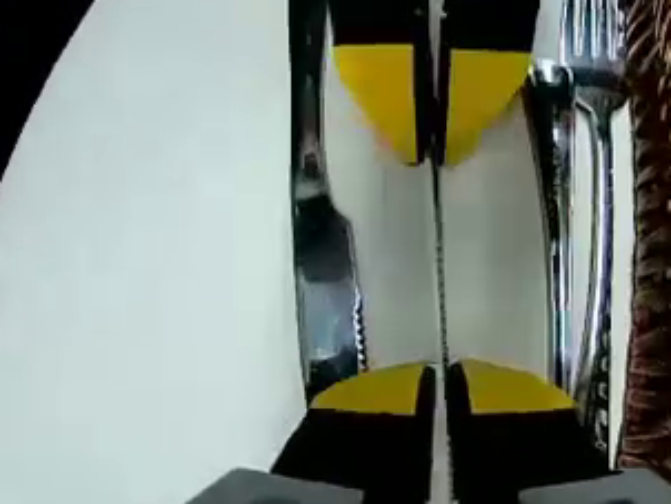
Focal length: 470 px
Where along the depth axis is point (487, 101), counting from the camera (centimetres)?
11.0 cm
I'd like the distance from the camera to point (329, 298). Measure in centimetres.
13.9 cm
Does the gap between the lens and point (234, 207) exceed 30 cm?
no
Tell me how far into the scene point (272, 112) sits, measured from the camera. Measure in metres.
0.162 m
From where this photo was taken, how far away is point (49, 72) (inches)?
7.9 in
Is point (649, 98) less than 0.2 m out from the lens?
yes
